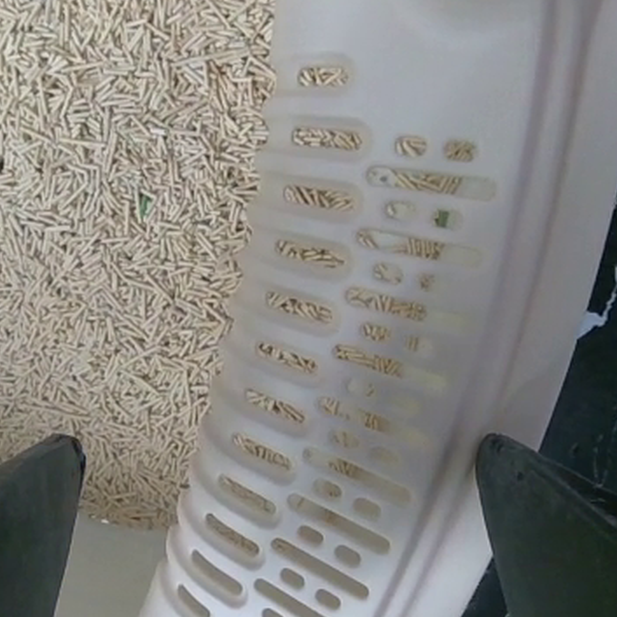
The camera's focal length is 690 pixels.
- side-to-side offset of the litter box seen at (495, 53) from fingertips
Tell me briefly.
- 39 mm right, more or less.
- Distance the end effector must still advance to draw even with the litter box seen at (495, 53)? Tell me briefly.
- Looks like 41 mm.
